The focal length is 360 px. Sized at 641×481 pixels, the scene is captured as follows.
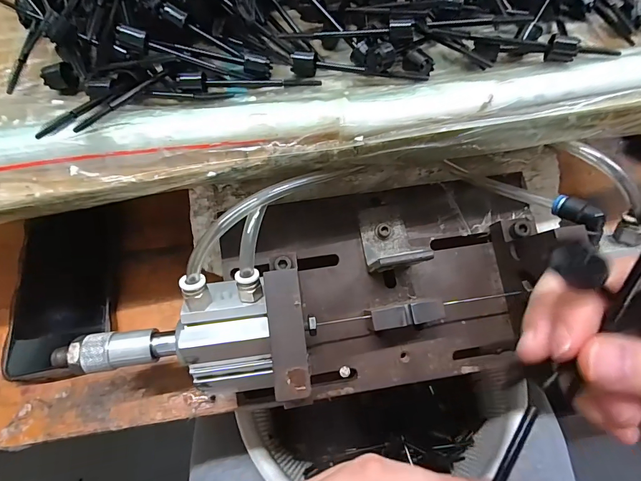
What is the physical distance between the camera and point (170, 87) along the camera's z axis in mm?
228

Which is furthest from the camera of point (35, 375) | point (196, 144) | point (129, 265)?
point (129, 265)

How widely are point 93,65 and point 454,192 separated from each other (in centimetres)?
26.8

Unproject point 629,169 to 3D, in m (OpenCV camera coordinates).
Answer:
(0.329, -0.076, 0.386)

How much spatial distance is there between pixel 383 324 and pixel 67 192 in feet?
0.676

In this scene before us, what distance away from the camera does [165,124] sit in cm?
20.2

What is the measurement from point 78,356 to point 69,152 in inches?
4.76

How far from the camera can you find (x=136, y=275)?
0.325 meters

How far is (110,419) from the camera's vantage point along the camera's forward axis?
0.271m

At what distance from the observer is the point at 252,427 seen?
0.428 meters

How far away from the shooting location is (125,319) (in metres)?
0.302

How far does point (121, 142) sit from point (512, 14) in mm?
269

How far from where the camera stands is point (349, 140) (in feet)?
0.697

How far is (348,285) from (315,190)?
0.086 metres

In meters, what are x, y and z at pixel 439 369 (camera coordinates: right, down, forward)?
(0.088, 0.095, 0.267)

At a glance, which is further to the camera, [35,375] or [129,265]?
[129,265]

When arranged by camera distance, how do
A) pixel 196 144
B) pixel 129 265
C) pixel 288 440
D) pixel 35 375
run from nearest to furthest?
pixel 196 144 < pixel 35 375 < pixel 129 265 < pixel 288 440

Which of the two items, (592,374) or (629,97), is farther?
(629,97)

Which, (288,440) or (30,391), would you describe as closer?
(30,391)

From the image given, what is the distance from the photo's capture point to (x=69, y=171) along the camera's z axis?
201 millimetres

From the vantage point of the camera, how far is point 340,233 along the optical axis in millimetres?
284

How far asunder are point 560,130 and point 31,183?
0.316 metres

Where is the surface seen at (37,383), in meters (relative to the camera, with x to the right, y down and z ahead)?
(-0.216, 0.109, 0.276)
